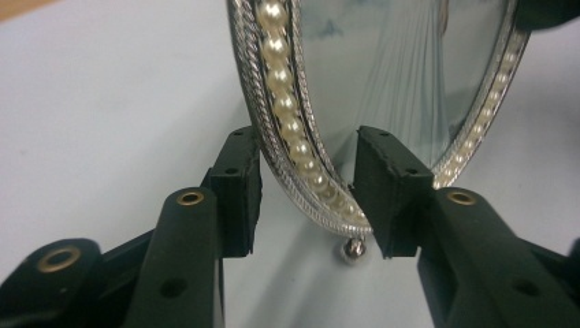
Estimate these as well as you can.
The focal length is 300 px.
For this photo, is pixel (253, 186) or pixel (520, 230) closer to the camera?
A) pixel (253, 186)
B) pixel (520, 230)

A

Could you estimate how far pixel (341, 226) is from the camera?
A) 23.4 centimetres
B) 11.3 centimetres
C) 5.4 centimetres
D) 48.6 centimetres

B

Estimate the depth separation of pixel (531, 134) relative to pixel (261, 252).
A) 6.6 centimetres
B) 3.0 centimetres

A

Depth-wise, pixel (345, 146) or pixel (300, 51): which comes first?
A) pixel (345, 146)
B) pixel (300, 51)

B

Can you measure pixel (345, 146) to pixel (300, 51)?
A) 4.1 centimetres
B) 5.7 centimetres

A

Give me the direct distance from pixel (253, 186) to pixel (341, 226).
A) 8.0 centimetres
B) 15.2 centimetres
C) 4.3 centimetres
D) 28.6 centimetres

C

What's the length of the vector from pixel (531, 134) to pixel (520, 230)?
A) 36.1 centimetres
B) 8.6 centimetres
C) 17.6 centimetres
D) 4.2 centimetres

B

